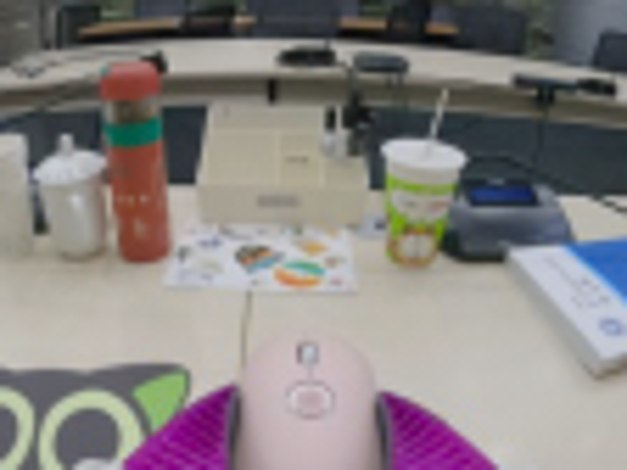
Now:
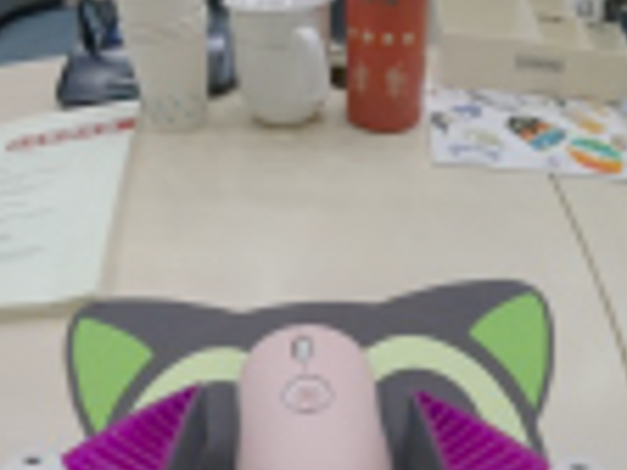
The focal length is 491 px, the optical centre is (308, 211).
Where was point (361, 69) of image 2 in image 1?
[119, 220]
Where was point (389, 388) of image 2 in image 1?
[75, 417]
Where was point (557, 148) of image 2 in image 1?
[266, 270]
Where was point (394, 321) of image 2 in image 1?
[92, 382]
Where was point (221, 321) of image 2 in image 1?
[5, 374]
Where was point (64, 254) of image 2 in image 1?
out of view
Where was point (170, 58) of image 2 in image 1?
[4, 209]
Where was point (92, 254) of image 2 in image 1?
out of view
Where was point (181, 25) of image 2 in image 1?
[12, 187]
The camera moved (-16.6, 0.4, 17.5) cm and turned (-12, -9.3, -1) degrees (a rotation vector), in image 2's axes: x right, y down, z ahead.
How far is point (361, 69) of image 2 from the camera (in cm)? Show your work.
Match in image 1: (119, 220)
Lens distortion: too large to triangulate
Depth ≈ 36.8 cm
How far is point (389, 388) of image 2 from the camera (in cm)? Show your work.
Match in image 1: (75, 417)
Lens distortion: too large to triangulate
Depth ≈ 21.3 cm
